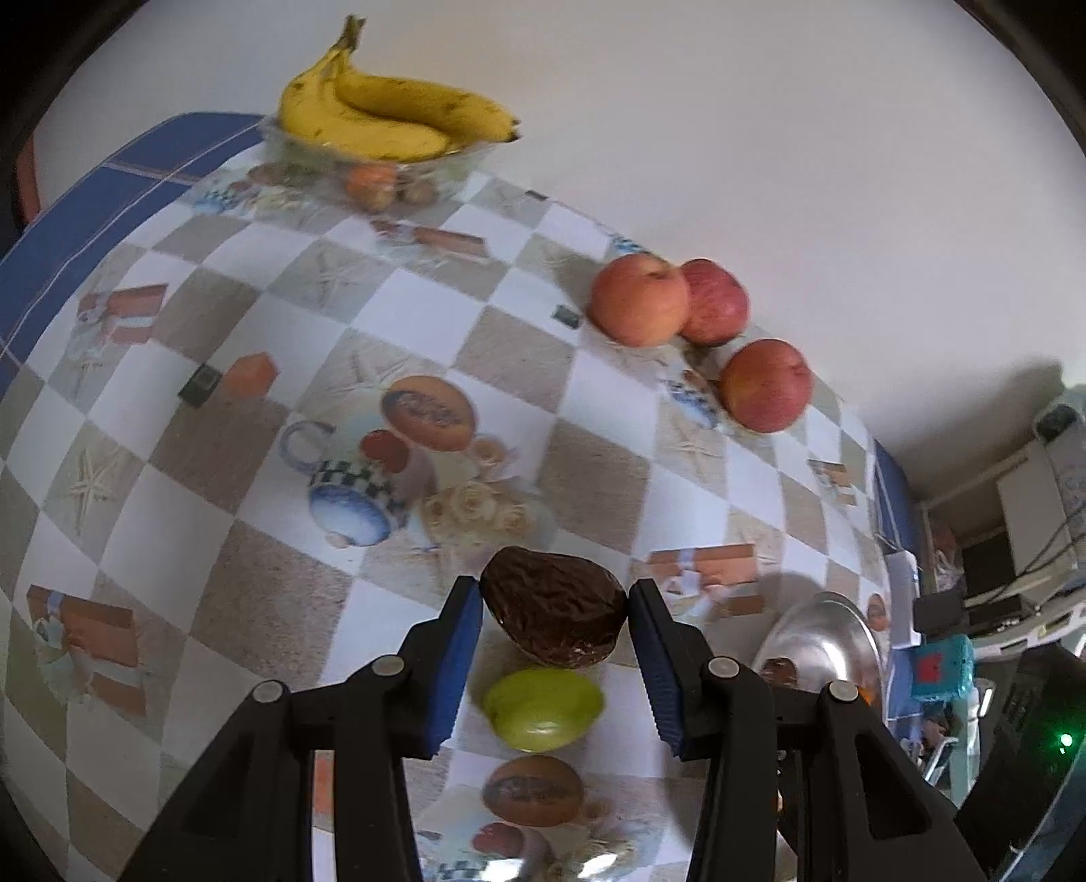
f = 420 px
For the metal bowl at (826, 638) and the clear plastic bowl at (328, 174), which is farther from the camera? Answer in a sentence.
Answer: It's the metal bowl.
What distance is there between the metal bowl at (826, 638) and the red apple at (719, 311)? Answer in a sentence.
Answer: It comes to 28.3 centimetres.
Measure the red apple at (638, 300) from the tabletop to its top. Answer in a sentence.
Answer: I'd say 5.1 centimetres.
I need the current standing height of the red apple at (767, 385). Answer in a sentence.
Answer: It's 5.6 centimetres tall.
